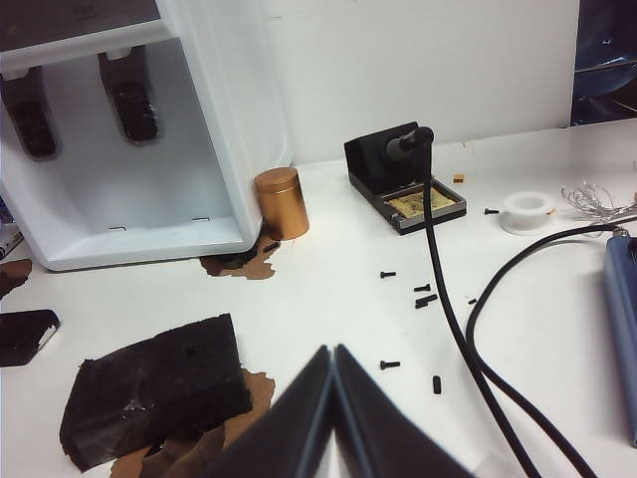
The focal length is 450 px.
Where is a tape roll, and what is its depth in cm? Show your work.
Location: (525, 216)
Opposite edges: (502, 213), (548, 213)
Size in pixels = 548 - 502 = 46 px
True size ≈ 4.0 cm
Distance = focal length · true size / size in pixels = 450 · 4.0 / 46 = 39.1 cm
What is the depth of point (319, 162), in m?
0.649
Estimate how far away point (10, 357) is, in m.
0.375
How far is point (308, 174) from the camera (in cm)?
60.9
